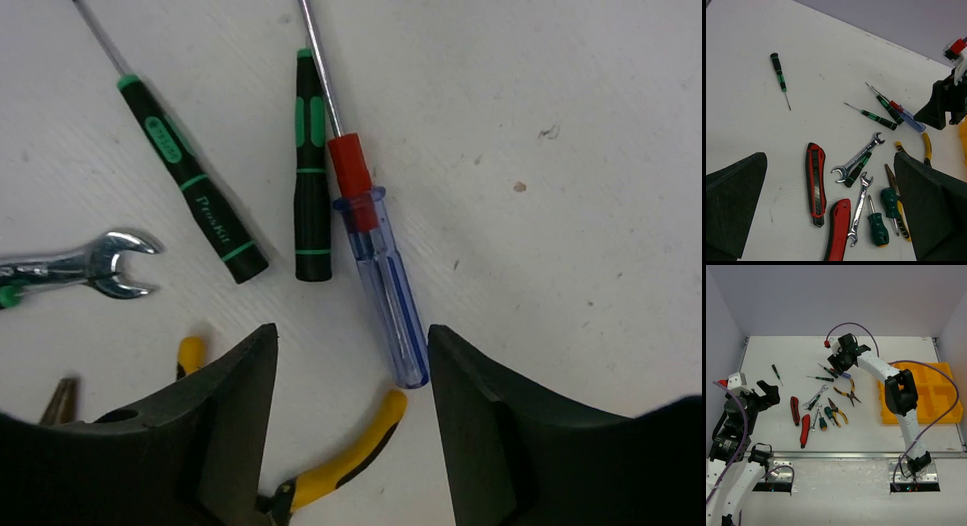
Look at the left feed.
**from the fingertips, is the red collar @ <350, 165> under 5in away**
Yes

